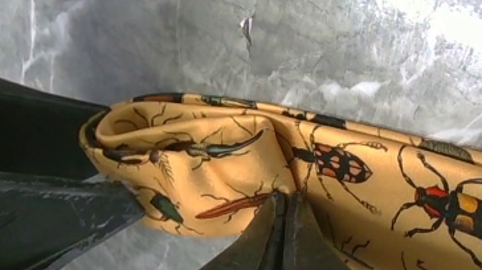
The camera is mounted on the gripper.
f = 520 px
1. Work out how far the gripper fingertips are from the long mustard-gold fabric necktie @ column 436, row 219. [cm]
5.0
